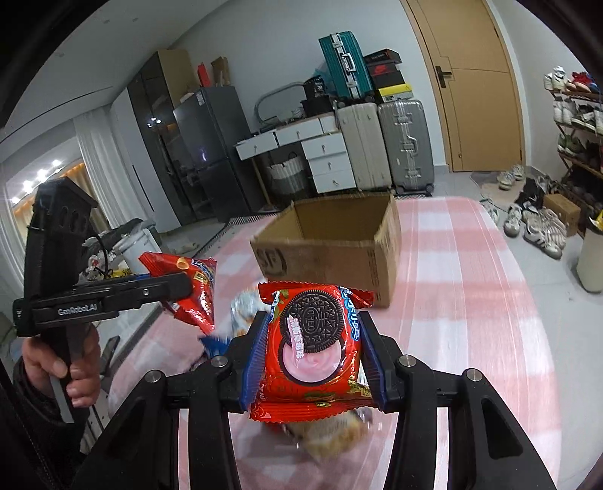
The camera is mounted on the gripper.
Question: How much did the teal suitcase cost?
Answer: The photo doesn't show what the teal suitcase cost, so I can't tell.

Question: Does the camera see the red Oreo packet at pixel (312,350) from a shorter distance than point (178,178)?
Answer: Yes.

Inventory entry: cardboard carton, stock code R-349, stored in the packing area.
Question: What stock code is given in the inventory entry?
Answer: R-349

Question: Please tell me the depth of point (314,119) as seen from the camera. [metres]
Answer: 1.79 m.

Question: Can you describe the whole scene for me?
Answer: A black gripper is holding a red snack packet above a table covered with a pink and white checked cloth, where an open cardboard box stands among other packaged items. A hand holds another black gripper device on the left. Behind the table are suitcases, white drawers, a dark fridge, a wooden door and a rack of shoes.

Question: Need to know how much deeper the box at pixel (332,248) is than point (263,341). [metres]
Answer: 0.20 m.

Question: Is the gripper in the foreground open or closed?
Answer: Closed around a packet

